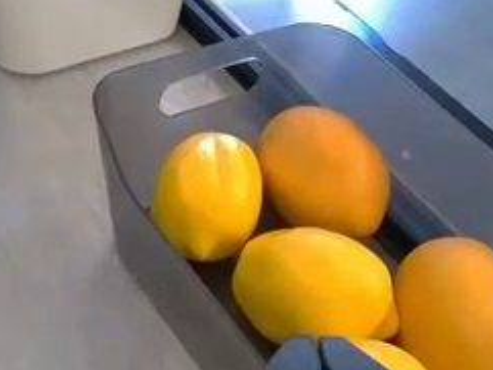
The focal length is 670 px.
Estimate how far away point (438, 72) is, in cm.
212.0
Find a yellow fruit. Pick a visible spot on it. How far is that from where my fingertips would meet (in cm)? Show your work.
Where the fingertips would meet: at (326, 364), depth ≈ 10.9 cm
Yellow fruit: at (207, 180), depth ≈ 28.4 cm
Ahead = object depth − fingertip depth = 28.4 − 10.9 = 17.5 cm
Right of the fingertips ≈ -3.4 cm
Down from the fingertips ≈ -4.8 cm
Distance = √(ahead² + right² + down²) = √(17.5² + (-3.4)² + (-4.8)²) = 18.5 cm
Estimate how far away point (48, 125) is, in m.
0.361
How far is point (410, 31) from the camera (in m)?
2.257
